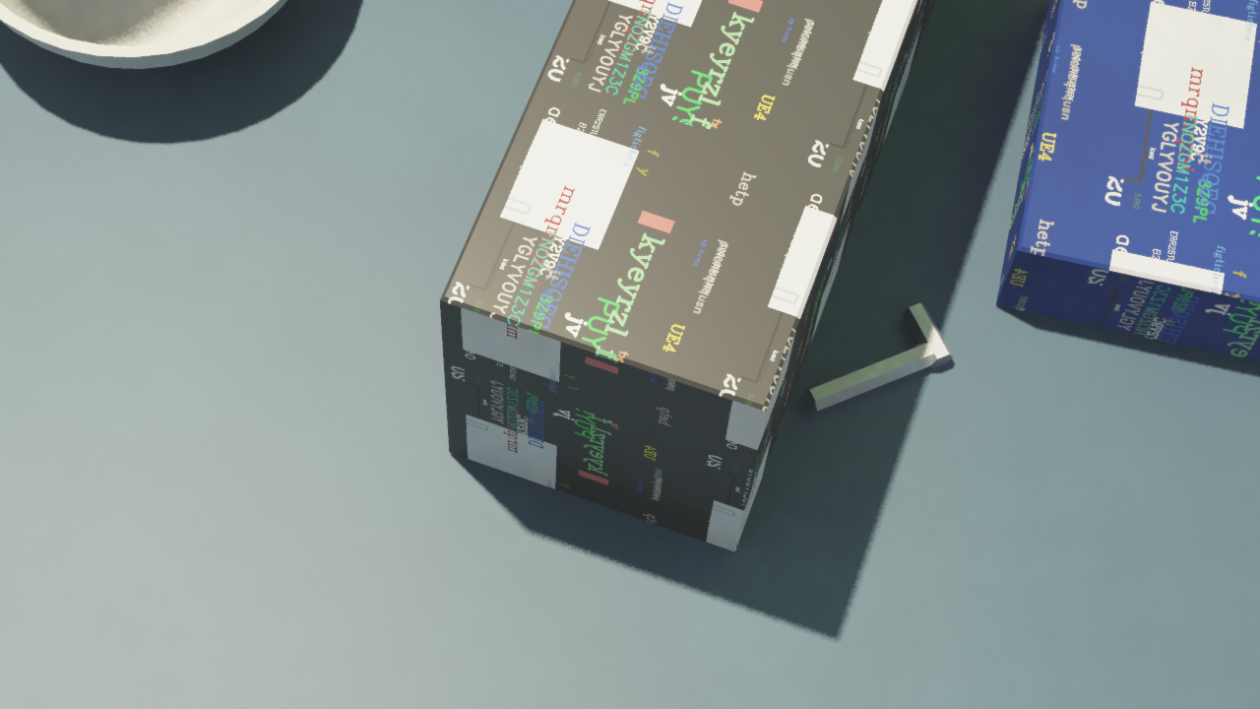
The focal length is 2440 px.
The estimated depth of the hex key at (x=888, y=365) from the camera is 0.567m.
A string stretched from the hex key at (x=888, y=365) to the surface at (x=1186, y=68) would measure 0.101m.
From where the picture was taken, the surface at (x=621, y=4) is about 0.521m away.
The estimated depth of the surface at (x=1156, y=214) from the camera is 0.560m.
